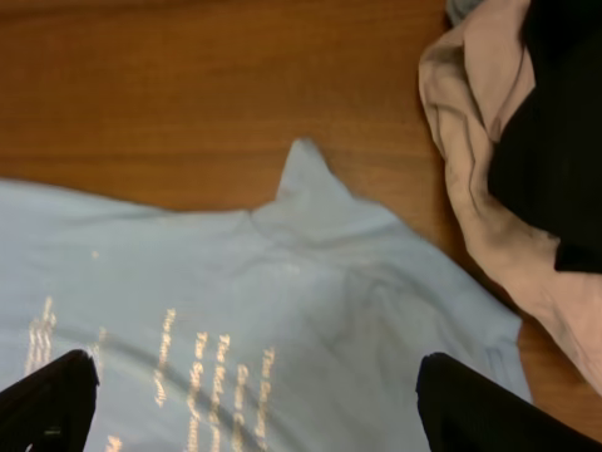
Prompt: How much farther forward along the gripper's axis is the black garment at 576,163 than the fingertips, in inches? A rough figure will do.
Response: Approx. 5 in.

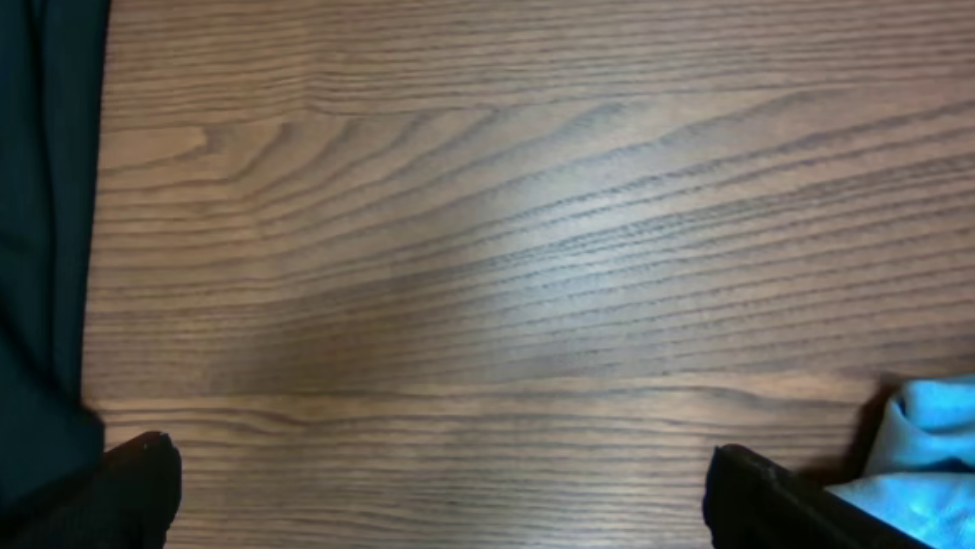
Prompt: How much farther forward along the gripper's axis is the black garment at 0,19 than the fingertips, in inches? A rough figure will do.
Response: Approx. 8 in.

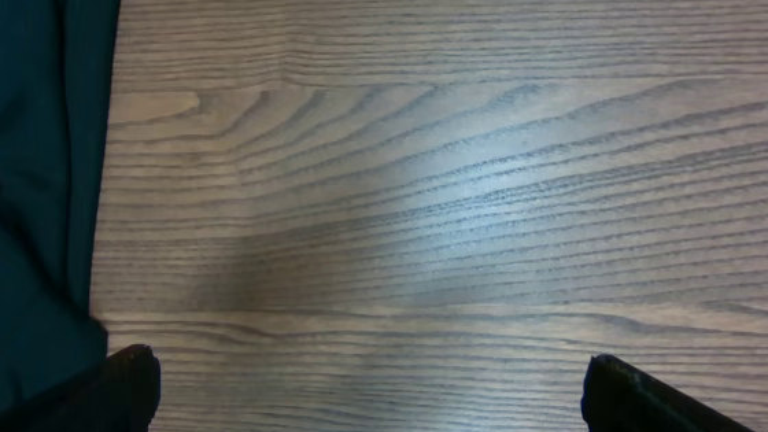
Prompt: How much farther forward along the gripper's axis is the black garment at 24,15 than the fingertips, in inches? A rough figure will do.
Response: Approx. 7 in.

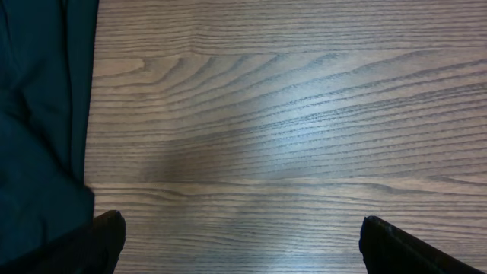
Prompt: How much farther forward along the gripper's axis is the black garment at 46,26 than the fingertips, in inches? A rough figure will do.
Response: Approx. 7 in.

